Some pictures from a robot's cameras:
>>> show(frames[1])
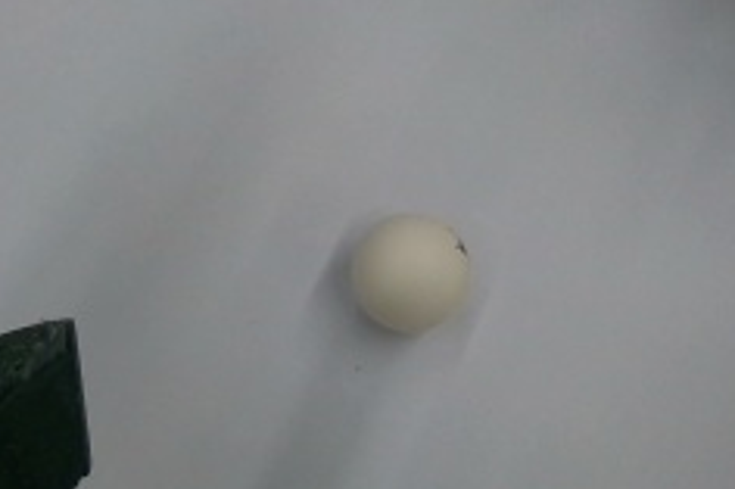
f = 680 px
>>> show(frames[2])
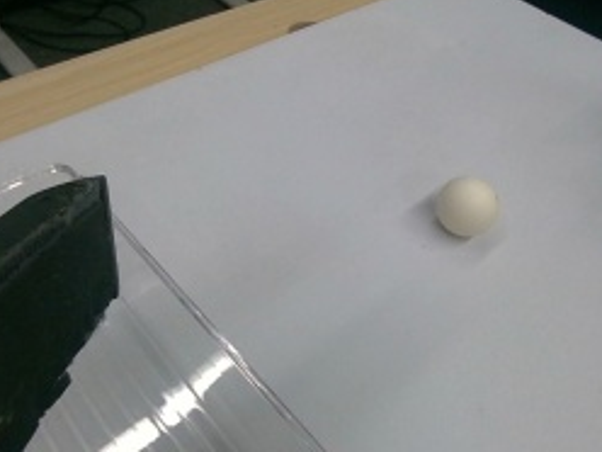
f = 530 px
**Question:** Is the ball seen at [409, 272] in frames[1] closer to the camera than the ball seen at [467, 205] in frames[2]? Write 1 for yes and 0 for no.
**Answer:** 1

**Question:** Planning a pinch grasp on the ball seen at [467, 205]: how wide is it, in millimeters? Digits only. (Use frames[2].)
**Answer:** 36

